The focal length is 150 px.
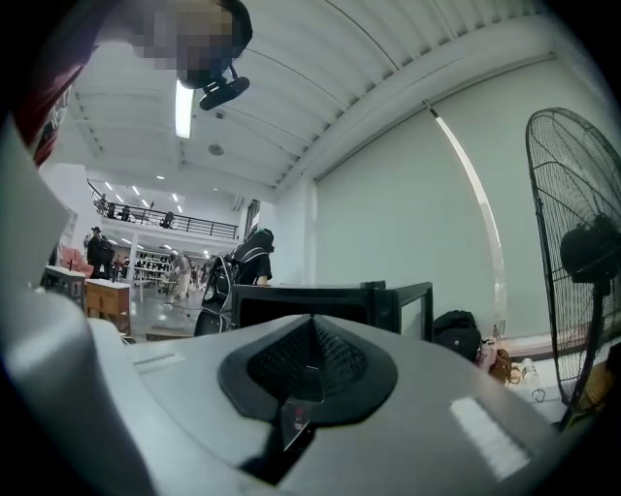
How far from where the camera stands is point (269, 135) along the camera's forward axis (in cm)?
168.3

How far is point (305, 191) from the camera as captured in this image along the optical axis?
2083 millimetres

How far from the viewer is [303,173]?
218.6 centimetres

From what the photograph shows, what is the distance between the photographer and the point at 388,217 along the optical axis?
120.3cm

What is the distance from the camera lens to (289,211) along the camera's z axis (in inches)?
93.13

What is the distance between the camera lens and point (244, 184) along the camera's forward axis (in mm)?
2596

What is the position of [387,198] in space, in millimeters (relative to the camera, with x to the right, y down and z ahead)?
(682, -422, 1229)

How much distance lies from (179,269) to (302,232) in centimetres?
422.8

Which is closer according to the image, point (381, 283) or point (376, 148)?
point (381, 283)

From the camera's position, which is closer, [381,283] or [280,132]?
[381,283]

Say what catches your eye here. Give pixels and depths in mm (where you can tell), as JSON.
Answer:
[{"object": "fridge", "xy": [320, 303], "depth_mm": 306}, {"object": "standing fan", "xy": [582, 252]}]

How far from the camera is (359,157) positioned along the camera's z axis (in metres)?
1.562

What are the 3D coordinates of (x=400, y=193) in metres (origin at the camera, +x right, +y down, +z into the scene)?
(0.759, -0.444, 1.132)

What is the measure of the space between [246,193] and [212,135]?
126.3cm

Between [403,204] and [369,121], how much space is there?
40.11 inches

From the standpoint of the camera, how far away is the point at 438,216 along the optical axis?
869 millimetres

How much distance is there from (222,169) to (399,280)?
3083mm
